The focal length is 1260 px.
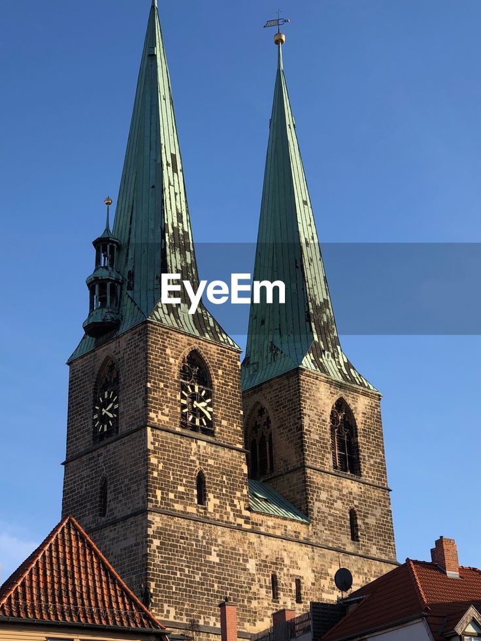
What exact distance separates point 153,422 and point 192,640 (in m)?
7.45

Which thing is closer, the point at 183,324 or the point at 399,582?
the point at 399,582

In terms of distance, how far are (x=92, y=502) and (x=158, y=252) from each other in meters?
9.85

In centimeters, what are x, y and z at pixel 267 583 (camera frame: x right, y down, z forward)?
(96, 936, 4499)

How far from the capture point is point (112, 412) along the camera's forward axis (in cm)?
4545

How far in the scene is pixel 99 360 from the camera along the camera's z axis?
4708 centimetres

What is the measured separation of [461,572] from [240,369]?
17.8 m

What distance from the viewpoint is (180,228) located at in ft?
161

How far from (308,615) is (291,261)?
20.3 meters

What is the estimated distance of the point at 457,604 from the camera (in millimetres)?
32093

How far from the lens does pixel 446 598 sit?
1294 inches

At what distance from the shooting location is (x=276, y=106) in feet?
194

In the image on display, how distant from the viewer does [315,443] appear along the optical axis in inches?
1976

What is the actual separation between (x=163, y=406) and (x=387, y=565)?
12736 mm

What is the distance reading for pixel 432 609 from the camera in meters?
31.5

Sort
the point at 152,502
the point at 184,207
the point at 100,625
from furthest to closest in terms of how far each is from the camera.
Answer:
the point at 184,207, the point at 152,502, the point at 100,625

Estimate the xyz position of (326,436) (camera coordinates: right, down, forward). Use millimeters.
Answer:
(3468, 4680, 50902)

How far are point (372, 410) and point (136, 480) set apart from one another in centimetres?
1430

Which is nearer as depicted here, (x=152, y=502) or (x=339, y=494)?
(x=152, y=502)

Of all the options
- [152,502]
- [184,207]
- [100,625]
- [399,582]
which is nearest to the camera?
[100,625]

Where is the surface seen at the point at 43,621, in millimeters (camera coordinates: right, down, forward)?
(-3899, 5966, 24973)

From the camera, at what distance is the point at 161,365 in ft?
147

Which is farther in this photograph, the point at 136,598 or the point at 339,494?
the point at 339,494
